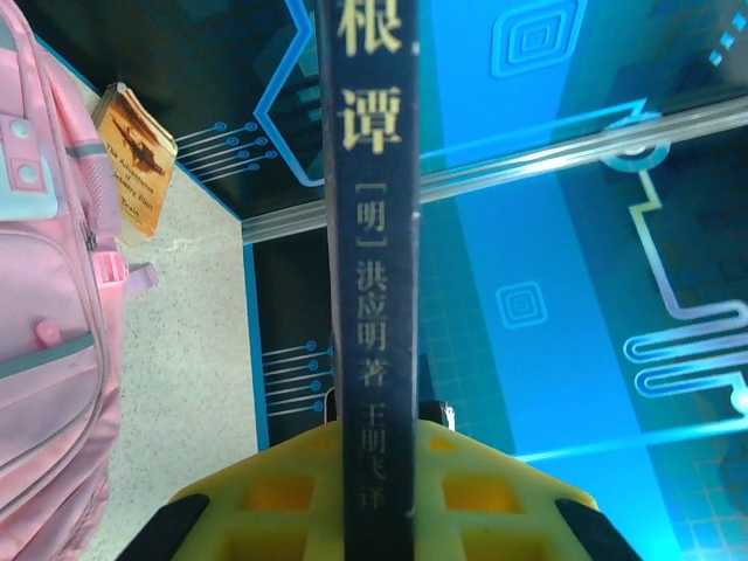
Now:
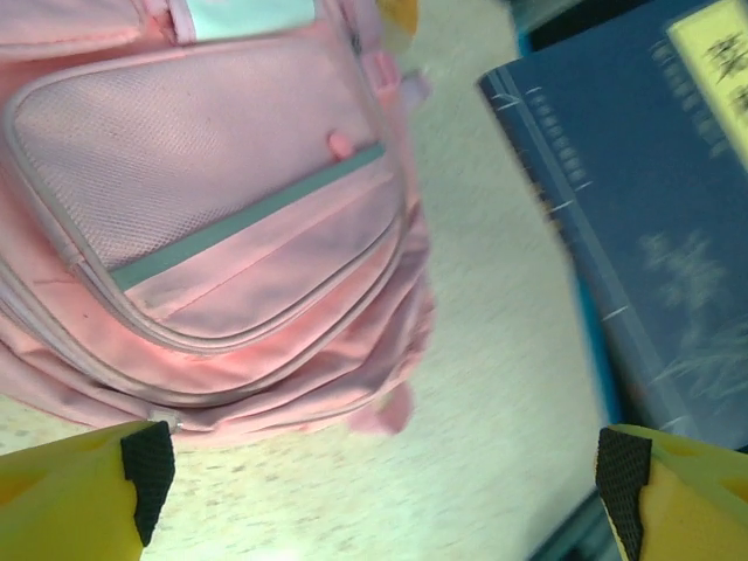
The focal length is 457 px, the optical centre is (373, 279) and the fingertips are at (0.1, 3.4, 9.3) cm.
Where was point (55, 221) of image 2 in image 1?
out of view
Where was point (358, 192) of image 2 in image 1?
[54, 380]
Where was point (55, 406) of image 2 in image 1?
out of view
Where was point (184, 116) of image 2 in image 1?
out of view
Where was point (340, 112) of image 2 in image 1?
[57, 303]
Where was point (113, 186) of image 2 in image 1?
out of view
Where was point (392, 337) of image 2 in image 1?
[48, 535]
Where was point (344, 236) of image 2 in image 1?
[26, 425]
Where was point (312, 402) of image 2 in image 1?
out of view
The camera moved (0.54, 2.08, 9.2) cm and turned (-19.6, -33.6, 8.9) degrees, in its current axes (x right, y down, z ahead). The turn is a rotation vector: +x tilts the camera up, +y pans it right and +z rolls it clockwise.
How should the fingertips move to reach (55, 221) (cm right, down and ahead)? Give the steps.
In image 1: out of view, so can't triangulate
Depth by eye ≈ 17.5 cm
Right of the camera ≈ -12.4 cm
Down from the camera ≈ -2.3 cm
From the fingertips = (right, down, depth) - fingertips = (-12.4, -2.3, 17.5) - (0.1, 3.4, 9.3) = (-12.5, -5.7, 8.2) cm
Between the fingers? no
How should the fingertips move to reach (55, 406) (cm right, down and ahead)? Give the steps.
In image 1: out of view, so can't triangulate
Depth by eye ≈ 17.9 cm
Right of the camera ≈ -12.7 cm
Down from the camera ≈ 5.0 cm
From the fingertips = (right, down, depth) - fingertips = (-12.7, 5.0, 17.9) - (0.1, 3.4, 9.3) = (-12.8, 1.6, 8.6) cm
Between the fingers? no
